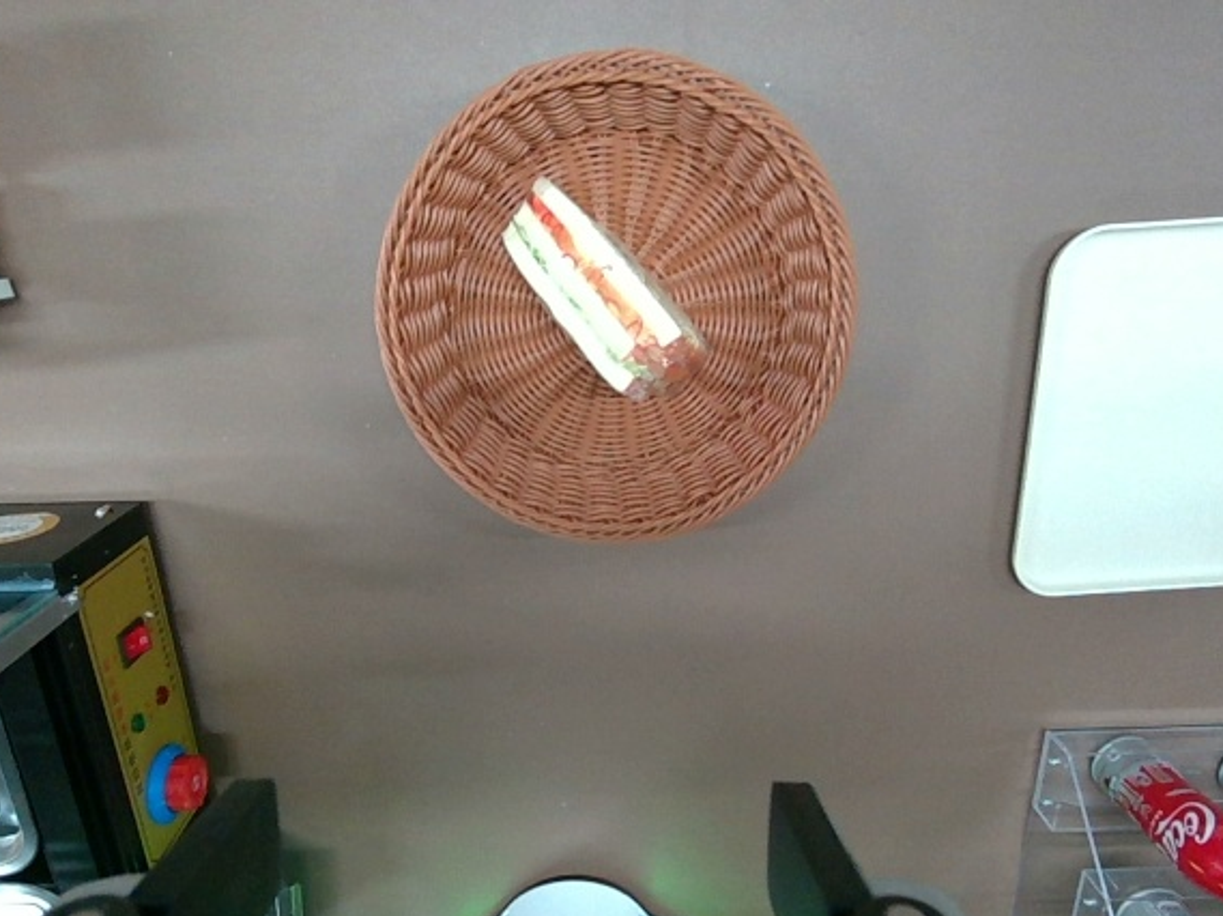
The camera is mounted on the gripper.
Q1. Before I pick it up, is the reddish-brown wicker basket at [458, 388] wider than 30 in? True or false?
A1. False.

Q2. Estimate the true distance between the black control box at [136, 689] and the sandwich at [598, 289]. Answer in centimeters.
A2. About 42.2 cm.

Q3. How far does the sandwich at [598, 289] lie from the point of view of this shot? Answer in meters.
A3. About 0.459 m.

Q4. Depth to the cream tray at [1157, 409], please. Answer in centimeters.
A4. About 58.4 cm.

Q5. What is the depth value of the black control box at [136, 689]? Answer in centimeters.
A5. About 58.0 cm.

